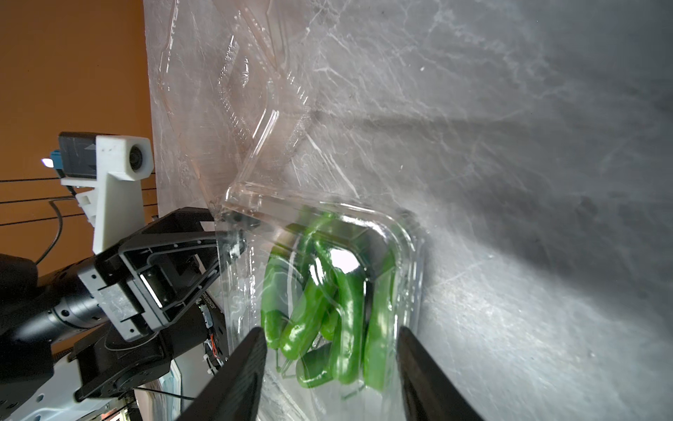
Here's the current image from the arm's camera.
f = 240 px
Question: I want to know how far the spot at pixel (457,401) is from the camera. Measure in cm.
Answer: 6.0 cm

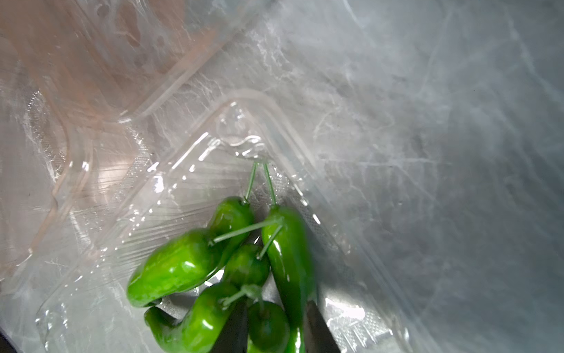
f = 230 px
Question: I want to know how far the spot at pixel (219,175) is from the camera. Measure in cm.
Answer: 14.5 cm

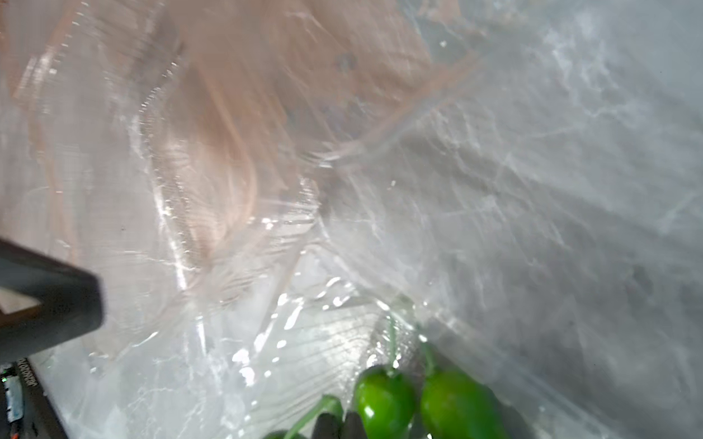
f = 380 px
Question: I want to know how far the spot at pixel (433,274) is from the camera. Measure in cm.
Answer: 14.3 cm

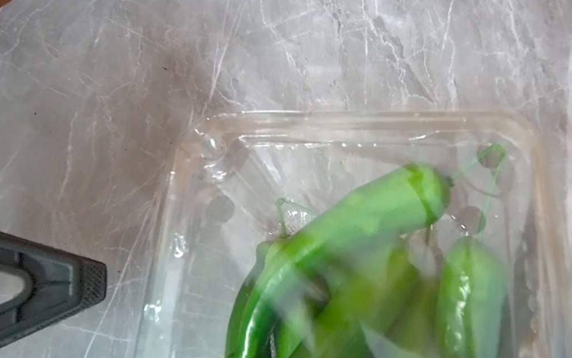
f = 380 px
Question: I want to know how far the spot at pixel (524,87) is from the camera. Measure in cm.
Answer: 18.4 cm

